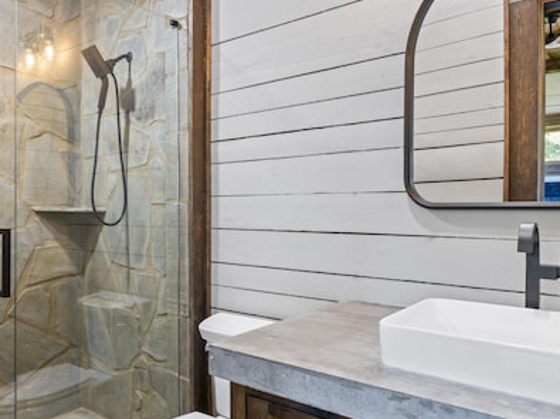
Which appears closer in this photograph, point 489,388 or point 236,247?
point 489,388

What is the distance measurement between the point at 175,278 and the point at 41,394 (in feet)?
2.40

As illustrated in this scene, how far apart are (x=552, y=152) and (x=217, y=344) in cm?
101

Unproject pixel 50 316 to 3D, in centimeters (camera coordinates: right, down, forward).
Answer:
(-102, 48, 201)

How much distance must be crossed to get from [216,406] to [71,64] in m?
1.59

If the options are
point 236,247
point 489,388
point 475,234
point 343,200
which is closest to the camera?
point 489,388

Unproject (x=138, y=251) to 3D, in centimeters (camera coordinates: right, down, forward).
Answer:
(-65, 19, 207)

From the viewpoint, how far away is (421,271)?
1413 mm

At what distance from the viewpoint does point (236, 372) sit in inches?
40.5

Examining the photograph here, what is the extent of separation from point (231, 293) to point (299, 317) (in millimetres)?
647

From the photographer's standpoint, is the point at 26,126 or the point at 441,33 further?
the point at 26,126

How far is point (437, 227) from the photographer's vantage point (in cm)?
140

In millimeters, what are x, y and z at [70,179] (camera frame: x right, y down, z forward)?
(-937, -136, 2017)

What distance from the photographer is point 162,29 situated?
2055 mm

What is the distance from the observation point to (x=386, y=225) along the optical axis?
4.89 ft

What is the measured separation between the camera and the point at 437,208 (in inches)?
54.7

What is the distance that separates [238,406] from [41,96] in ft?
5.30

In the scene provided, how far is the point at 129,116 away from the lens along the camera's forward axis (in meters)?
2.06

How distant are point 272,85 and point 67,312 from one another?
4.47 ft

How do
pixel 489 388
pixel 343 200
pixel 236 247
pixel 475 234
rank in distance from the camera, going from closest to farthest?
pixel 489 388 < pixel 475 234 < pixel 343 200 < pixel 236 247

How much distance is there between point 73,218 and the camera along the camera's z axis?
2019 mm

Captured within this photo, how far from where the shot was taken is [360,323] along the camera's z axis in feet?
4.13

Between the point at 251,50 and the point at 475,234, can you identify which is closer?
the point at 475,234
